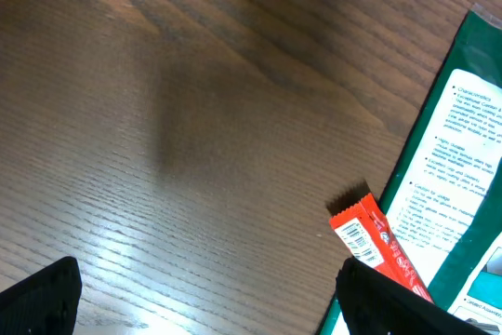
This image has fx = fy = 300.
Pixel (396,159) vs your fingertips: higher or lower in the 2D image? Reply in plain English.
Pixel (396,159) is higher in the 2D image.
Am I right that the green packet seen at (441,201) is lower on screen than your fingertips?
No.
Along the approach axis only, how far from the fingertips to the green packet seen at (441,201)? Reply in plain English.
Looks like 0.10 m.
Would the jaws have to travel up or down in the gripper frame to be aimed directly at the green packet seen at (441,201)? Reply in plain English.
In the end effector's frame, pointing straight at the green packet seen at (441,201) requires the gripper to move down.
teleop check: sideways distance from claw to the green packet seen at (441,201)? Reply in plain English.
For the green packet seen at (441,201): 0.15 m to the right.
